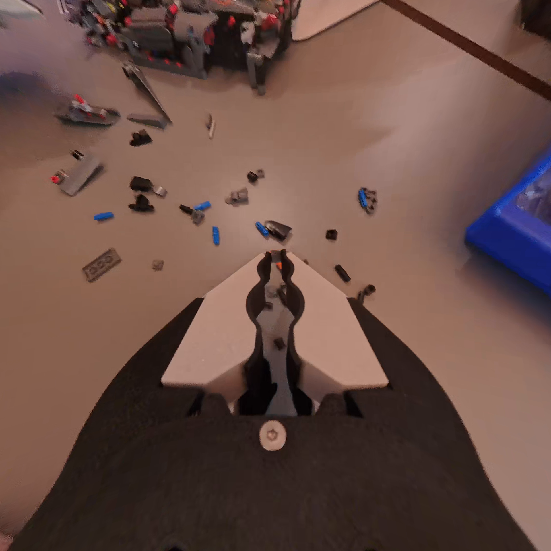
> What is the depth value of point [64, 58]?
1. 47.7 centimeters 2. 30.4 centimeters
2. 30.4 centimeters
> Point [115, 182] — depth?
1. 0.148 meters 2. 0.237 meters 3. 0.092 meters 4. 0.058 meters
2. 0.237 meters
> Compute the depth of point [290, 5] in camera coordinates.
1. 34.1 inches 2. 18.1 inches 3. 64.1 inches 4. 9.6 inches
4. 9.6 inches
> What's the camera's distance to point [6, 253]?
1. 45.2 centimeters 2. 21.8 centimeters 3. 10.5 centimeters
2. 21.8 centimeters
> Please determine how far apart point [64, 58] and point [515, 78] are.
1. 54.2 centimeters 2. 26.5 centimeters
1. 54.2 centimeters
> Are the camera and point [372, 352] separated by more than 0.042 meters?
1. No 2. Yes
2. Yes
